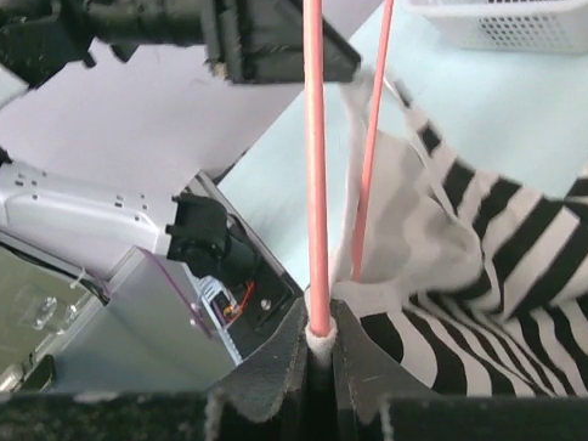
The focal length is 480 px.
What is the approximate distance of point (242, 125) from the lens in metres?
0.938

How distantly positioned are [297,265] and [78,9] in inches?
15.49

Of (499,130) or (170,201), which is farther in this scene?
(170,201)

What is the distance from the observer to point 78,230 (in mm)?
573

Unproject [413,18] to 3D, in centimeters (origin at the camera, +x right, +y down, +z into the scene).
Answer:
(19.6, -33.0, 78.3)

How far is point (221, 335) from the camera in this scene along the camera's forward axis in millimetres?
665

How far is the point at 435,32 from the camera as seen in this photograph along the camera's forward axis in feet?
2.386

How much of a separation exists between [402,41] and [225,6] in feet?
1.683

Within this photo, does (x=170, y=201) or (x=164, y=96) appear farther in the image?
(x=164, y=96)

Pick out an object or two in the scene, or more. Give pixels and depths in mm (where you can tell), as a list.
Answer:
- cloth (540, 260): 356 mm
- pink wire hanger (315, 137)

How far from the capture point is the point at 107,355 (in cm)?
82.7

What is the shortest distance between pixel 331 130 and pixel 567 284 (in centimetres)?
47.9

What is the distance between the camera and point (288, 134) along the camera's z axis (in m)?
0.835

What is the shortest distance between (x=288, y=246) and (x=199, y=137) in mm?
343

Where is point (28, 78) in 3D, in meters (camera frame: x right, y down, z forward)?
(-0.215, -0.115, 0.405)

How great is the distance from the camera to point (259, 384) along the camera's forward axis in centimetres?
8.0

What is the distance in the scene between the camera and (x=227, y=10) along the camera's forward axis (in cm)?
32.8

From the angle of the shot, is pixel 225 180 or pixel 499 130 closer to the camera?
pixel 499 130
